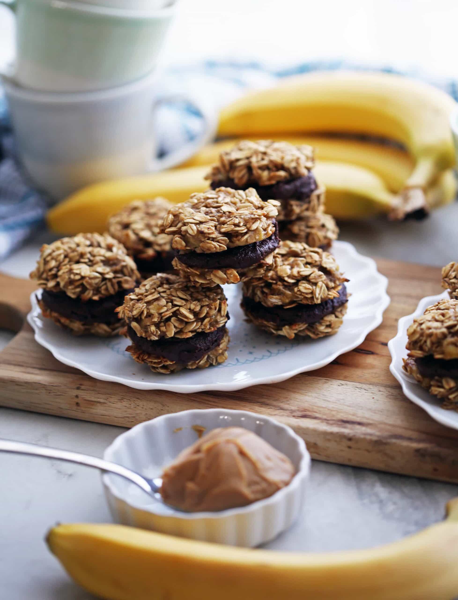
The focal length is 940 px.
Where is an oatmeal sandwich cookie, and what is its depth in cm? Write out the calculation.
Pixel: (221, 234)
Edge pixels: (174, 249), (275, 216)
Apparent size = √((275 - 174)² + (249 - 216)²) = 106 px
Real size ≈ 5.5 cm
Distance from the camera = focal length × real size / apparent size = 940 × 5.5 / 106 = 48.8 cm
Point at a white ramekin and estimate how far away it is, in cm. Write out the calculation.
Pixel: (202, 525)
Edge pixels: (105, 473), (305, 489)
Apparent size = √((305 - 105)² + (489 - 473)²) = 201 px
Real size ≈ 9.0 cm
Distance from the camera = focal length × real size / apparent size = 940 × 9.0 / 201 = 42.1 cm
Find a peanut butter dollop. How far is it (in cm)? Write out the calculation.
Pixel: (225, 471)
Edge pixels: (162, 486), (289, 459)
Apparent size = √((289 - 162)² + (486 - 459)²) = 130 px
Real size ≈ 5.7 cm
Distance from the camera = focal length × real size / apparent size = 940 × 5.7 / 130 = 41.2 cm
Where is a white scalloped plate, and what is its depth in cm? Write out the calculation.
Pixel: (243, 344)
Edge pixels: (57, 359), (381, 316)
Apparent size = √((381 - 57)² + (359 - 316)²) = 327 px
Real size ≈ 18.2 cm
Distance from the camera = focal length × real size / apparent size = 940 × 18.2 / 327 = 52.3 cm
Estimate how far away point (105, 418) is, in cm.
49.5
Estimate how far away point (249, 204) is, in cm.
49.5
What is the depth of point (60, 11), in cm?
64.2
